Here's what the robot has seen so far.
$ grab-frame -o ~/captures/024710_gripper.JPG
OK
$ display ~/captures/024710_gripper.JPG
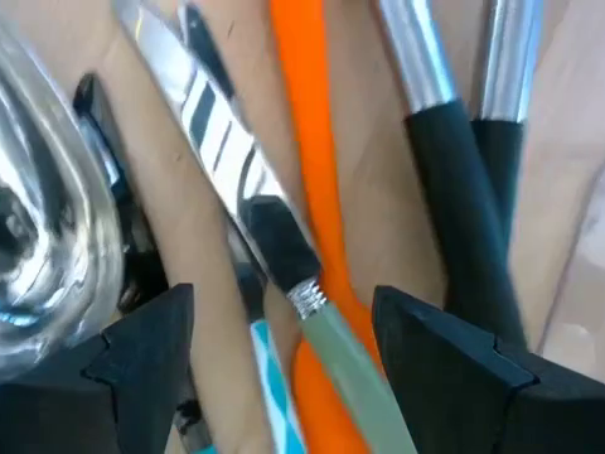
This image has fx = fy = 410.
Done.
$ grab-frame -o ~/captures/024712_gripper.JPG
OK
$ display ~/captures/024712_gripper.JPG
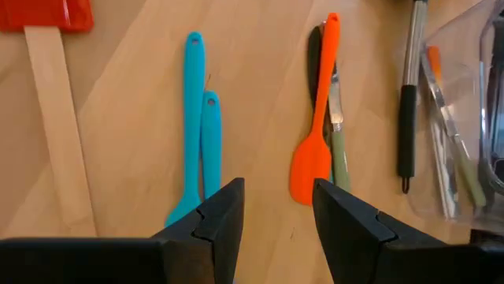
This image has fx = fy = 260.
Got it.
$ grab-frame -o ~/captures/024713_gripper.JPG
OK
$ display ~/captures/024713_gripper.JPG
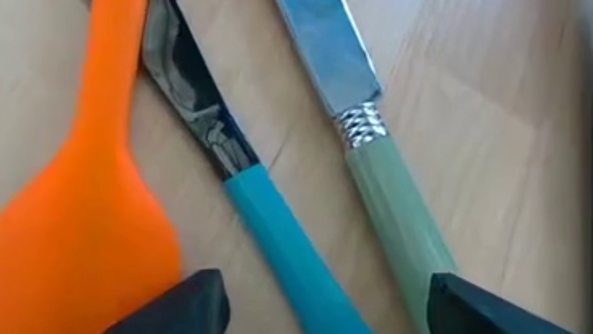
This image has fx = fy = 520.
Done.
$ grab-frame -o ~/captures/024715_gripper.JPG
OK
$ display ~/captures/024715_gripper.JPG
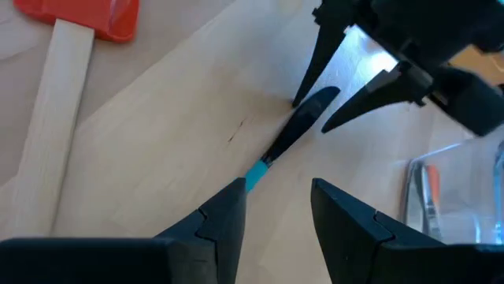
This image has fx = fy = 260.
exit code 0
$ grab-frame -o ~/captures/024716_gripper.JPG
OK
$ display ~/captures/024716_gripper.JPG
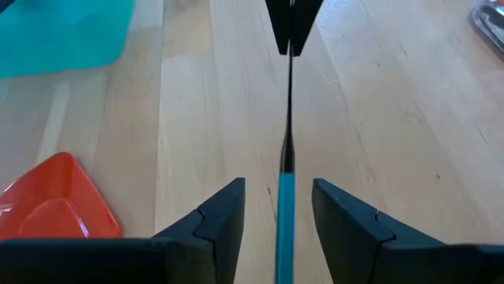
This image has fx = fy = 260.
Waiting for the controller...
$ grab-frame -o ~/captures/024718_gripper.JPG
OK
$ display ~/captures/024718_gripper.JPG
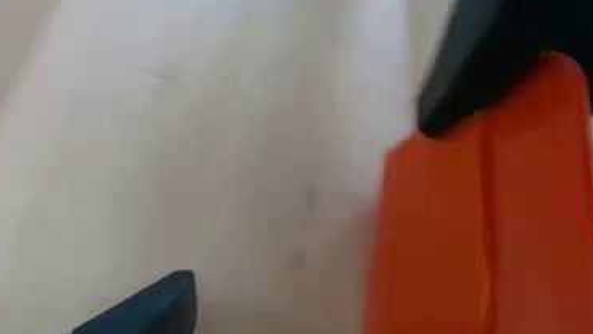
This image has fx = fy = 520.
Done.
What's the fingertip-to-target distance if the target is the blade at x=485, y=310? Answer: 4.2 cm
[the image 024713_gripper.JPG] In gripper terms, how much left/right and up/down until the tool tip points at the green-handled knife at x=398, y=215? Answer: 1.5 cm right and 1.7 cm up
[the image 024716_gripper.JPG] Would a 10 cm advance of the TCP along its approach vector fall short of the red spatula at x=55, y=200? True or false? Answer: False
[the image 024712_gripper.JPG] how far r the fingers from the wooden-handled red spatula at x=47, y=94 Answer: 17.5 cm
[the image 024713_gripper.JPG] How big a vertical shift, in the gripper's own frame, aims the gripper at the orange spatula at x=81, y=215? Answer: 2.1 cm up
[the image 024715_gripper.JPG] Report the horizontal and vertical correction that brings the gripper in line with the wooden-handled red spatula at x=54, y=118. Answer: 11.9 cm left and 2.2 cm up
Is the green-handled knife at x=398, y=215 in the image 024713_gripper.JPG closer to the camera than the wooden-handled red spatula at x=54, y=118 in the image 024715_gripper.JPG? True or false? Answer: True
